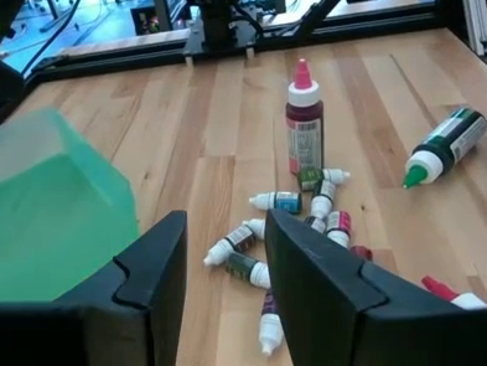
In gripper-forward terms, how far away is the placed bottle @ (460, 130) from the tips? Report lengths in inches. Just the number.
10.2
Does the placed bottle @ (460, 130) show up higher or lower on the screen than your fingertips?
Higher
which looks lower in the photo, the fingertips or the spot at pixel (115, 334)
The spot at pixel (115, 334)
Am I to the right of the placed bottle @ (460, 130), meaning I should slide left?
No
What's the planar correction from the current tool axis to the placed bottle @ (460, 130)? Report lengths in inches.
right 9.3, down 1.8
